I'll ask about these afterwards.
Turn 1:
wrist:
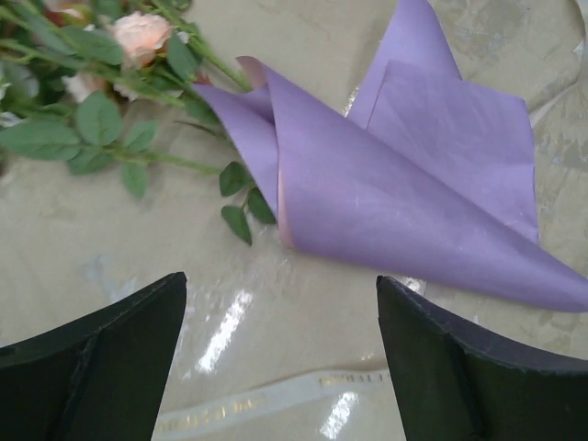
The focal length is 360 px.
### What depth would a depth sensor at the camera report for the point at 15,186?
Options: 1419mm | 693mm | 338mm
338mm

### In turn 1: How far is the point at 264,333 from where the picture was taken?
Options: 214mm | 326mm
326mm

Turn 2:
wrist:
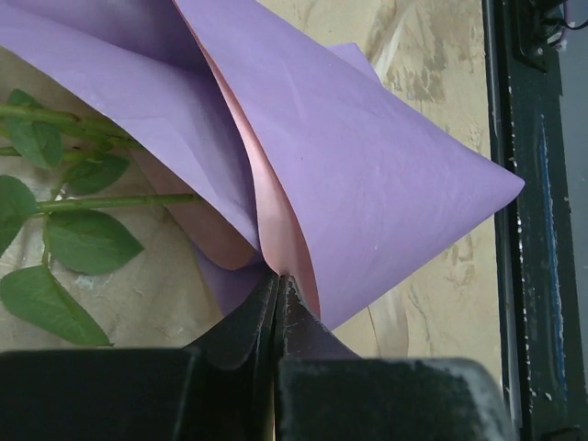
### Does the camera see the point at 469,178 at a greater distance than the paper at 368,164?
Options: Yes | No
Yes

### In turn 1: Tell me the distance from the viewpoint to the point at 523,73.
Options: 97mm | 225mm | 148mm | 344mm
344mm

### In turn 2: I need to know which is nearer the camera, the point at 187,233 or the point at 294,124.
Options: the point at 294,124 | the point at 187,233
the point at 294,124

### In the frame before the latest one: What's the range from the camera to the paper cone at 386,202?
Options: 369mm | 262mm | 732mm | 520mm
262mm

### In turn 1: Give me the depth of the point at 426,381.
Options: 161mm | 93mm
93mm

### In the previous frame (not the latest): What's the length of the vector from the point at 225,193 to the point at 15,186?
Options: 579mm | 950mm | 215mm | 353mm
215mm

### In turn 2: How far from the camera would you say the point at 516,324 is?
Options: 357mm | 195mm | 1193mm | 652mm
357mm

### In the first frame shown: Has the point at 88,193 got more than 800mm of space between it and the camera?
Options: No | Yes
No

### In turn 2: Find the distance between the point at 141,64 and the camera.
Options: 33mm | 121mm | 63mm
121mm

